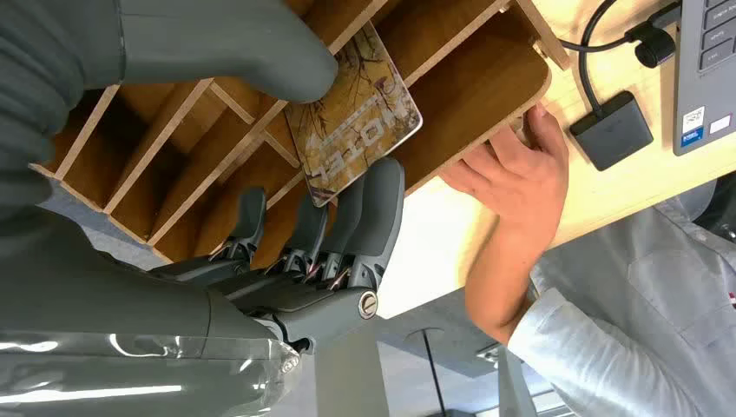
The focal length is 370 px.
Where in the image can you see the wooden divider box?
(469,95)

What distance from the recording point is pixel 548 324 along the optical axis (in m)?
0.386

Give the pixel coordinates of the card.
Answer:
[356,114]

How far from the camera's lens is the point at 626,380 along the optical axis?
37.4 cm

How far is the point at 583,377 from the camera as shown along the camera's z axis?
382 mm
